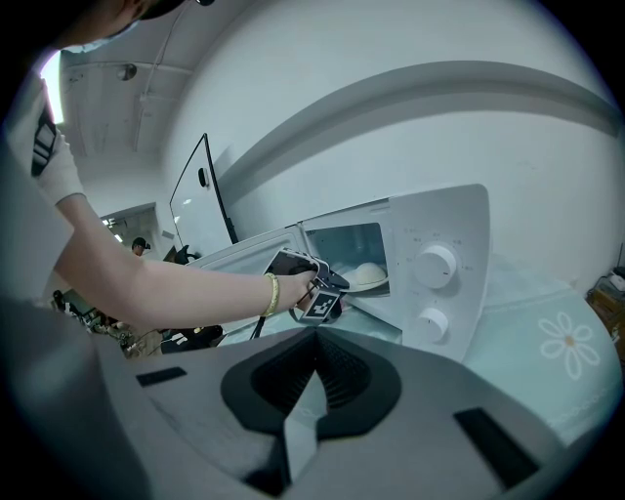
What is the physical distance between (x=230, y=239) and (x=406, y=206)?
34.30 inches

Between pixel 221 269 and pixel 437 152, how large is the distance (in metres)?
0.919

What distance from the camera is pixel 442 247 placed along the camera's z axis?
4.40 inches

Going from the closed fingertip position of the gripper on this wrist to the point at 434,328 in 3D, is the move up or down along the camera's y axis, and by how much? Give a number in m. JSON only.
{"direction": "down", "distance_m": 0.034}

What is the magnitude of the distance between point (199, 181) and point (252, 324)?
88.4 centimetres

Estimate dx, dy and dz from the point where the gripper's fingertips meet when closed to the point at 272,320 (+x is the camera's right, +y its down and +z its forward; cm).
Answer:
(-12.2, 16.6, 32.2)

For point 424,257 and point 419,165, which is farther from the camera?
point 419,165

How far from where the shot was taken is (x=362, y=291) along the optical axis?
0.359 metres

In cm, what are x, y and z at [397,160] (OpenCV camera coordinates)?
(36.8, -39.7, 53.9)

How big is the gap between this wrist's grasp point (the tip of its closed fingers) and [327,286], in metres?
0.136

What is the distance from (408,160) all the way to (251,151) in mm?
823

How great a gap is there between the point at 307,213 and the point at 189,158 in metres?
0.982

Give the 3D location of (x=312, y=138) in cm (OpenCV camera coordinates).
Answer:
(-0.6, -59.9, 67.2)

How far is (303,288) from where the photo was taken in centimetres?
23.9

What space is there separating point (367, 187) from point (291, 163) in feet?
1.497

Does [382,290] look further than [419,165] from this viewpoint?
No

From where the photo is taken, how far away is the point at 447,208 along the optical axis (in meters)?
0.101

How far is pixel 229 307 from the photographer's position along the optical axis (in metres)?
0.175

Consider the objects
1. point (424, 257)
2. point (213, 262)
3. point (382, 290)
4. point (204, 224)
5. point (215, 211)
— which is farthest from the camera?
point (204, 224)

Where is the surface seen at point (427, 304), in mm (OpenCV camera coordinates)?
(131, 62, 142)

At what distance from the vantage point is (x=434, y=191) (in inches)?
4.19

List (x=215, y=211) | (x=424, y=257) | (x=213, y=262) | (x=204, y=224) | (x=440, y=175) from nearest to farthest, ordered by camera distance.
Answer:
1. (x=424, y=257)
2. (x=213, y=262)
3. (x=440, y=175)
4. (x=215, y=211)
5. (x=204, y=224)

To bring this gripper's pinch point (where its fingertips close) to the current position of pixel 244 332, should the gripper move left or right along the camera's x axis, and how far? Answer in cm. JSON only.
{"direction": "left", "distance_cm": 20.7}

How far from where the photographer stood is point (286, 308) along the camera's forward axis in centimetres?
21.9

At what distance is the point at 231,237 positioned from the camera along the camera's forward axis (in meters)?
0.790

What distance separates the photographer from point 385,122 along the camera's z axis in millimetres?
499

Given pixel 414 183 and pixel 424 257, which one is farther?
pixel 414 183
